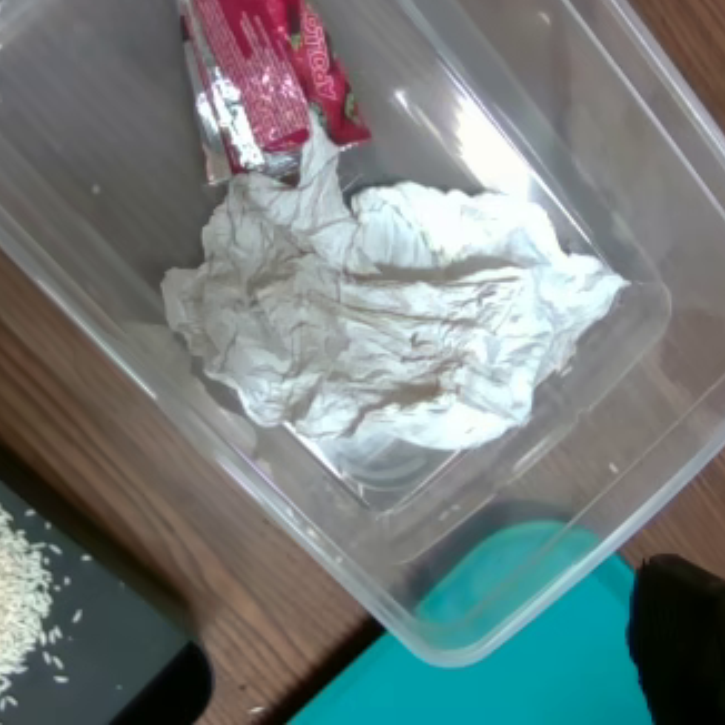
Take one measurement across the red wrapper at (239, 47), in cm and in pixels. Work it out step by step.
Physical span ≈ 5.5 cm
Edges: (187, 57), (325, 31)
Span in pixels = √((325 - 187)² + (57 - 31)²) = 140 px
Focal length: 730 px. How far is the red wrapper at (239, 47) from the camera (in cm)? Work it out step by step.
Distance from the camera = focal length × physical span / span in pixels = 730 × 5.5 / 140 = 28.7 cm
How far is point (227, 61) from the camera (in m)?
0.272
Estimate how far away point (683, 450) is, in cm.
24.7
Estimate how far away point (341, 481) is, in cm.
32.7
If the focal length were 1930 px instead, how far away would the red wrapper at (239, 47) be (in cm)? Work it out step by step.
Distance from the camera = focal length × physical span / span in pixels = 1930 × 5.5 / 140 = 75.8 cm
